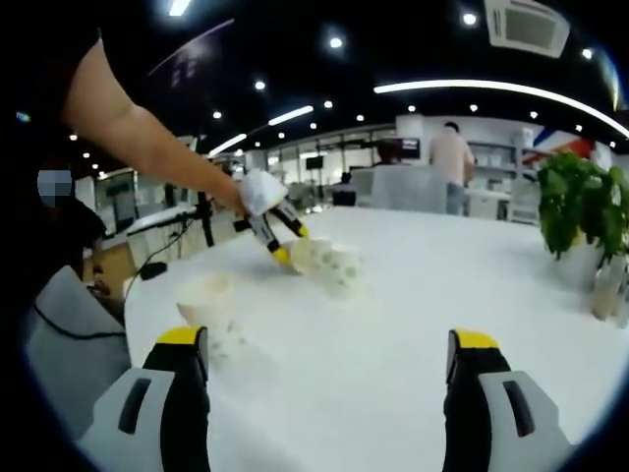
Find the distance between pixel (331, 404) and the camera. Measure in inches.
6.1 inches.
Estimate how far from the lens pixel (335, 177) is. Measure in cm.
584.7 centimetres.
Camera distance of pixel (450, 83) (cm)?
216.6 centimetres.
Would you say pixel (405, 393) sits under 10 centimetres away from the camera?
Nope.
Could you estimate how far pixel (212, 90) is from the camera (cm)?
262.2 centimetres.
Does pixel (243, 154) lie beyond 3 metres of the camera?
Yep.
